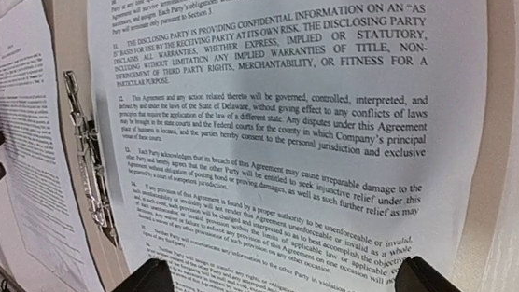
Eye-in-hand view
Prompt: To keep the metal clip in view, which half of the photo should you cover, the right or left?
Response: right

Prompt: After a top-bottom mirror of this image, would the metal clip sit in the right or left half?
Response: left

